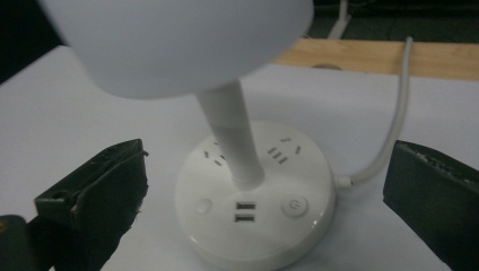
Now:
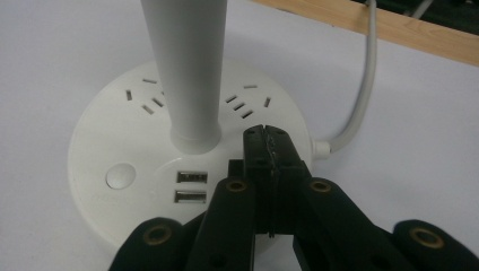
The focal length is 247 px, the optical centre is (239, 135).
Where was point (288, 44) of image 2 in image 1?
[324, 97]
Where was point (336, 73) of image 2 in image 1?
[368, 115]
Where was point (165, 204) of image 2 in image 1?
[229, 223]
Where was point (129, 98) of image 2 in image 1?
[206, 156]
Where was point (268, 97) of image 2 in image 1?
[299, 146]
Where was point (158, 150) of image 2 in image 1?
[225, 189]
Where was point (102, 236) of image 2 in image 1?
[194, 242]
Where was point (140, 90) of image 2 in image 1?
[213, 151]
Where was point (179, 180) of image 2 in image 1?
[238, 207]
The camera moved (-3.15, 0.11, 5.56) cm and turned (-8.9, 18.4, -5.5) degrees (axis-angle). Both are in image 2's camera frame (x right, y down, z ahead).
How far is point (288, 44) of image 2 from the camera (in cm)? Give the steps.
In image 1: (324, 97)
Lens distortion: small
Without the rotation = (324, 97) rotated by (8.9, -18.4, 5.5) degrees = (248, 64)
Disparity in x = 248 − 288 = -40 px
Pixels from centre = 248 − 239 = 9 px
Depth = (focal length × move right − pixels from centre × move ahead) ÷ disparity = (247 × (-3.15) − 9 × 5.56) ÷ (-40) = (-778.05 − 50.04) ÷ (-40) = -828.09 ÷ (-40) = 20.7 cm
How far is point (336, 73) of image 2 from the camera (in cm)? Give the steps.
In image 1: (368, 115)
Lens distortion: small
Without the rotation = (368, 115) rotated by (8.9, -18.4, 5.5) degrees = (283, 87)
Disparity in x = 283 − 336 = -53 px
Pixels from centre = 283 − 239 = 44 px
Depth = (focal length × move right − pixels from centre × move ahead) ÷ disparity = (247 × (-3.15) − 44 × 5.56) ÷ (-53) = (-778.05 − 244.64) ÷ (-53) = -1022.69 ÷ (-53) = 19.3 cm
